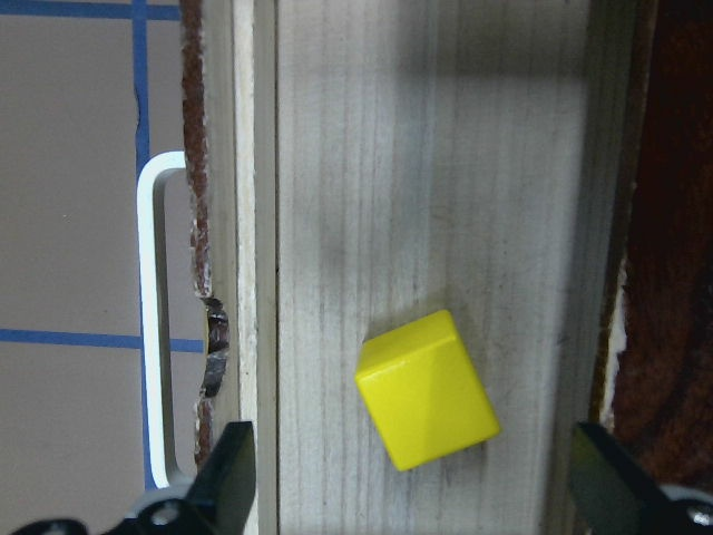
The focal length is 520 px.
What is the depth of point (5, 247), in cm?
38.9
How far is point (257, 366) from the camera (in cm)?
22.9
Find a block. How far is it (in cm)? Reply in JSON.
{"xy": [419, 385], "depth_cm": 21.0}
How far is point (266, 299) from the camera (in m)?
0.241
